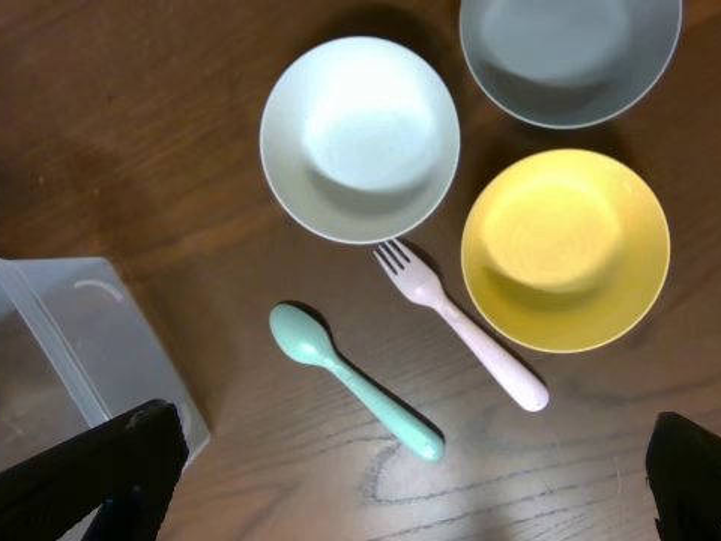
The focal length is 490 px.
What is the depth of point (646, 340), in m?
0.328
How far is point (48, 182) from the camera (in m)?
0.359
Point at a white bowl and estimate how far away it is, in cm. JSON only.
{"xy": [361, 126], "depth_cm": 32.9}
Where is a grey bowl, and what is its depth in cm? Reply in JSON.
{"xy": [568, 57], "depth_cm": 31.0}
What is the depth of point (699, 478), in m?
0.077
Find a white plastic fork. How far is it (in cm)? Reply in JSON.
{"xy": [410, 275], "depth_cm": 33.3}
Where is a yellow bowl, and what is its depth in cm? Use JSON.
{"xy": [565, 233], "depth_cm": 32.4}
